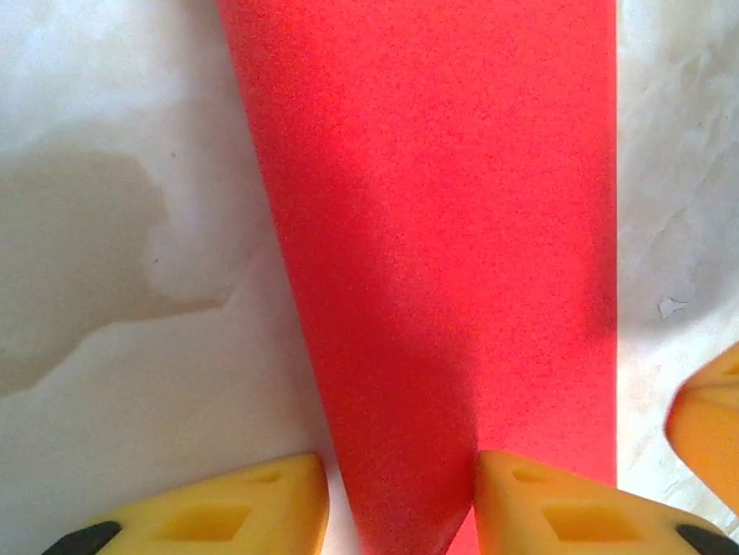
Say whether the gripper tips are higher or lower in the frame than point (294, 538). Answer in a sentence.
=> In the frame, the gripper tips appear higher than point (294, 538).
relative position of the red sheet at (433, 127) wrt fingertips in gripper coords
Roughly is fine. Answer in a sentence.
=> To land the fingertips on the red sheet, translate the gripper 7 millimetres to the right, 60 millimetres up and 23 millimetres forward.
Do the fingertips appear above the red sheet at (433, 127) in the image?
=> No.
